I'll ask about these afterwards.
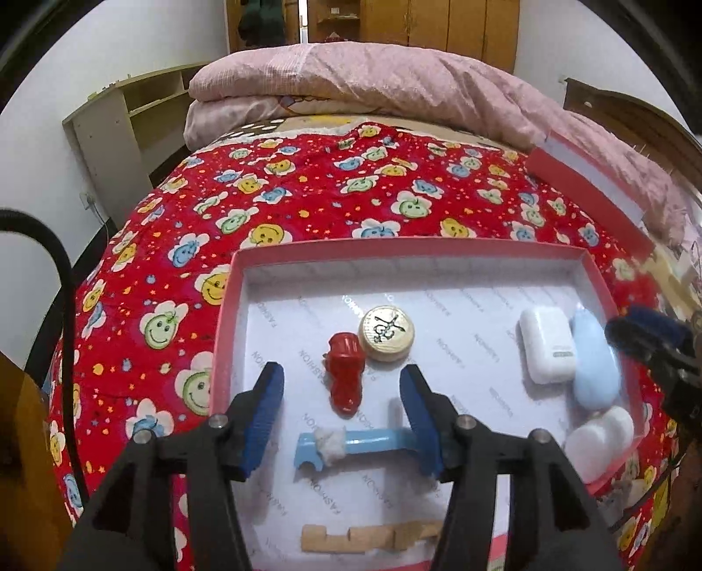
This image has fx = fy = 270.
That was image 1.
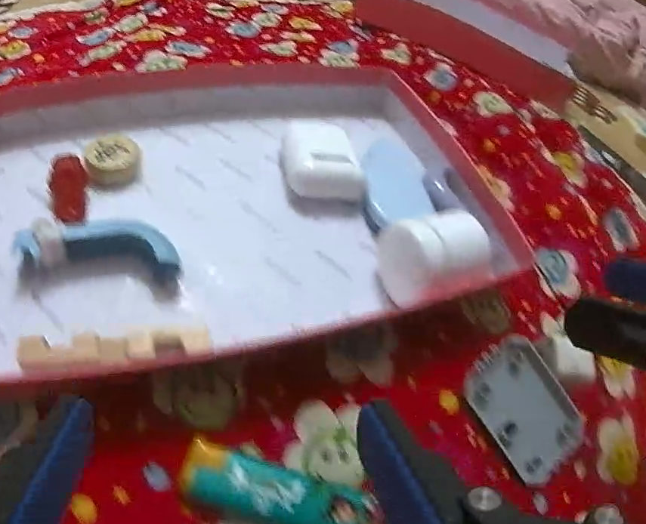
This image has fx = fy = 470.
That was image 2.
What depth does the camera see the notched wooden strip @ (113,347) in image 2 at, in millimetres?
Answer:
I'd say 160 millimeters.
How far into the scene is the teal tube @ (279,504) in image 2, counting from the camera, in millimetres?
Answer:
I'd say 146 millimeters.
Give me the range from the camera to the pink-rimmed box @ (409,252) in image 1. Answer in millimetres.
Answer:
I'd estimate 158 millimeters.
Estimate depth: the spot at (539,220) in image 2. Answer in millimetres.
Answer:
Its depth is about 299 millimeters.
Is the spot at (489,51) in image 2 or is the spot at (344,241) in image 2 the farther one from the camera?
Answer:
The farther one is the spot at (489,51) in image 2.
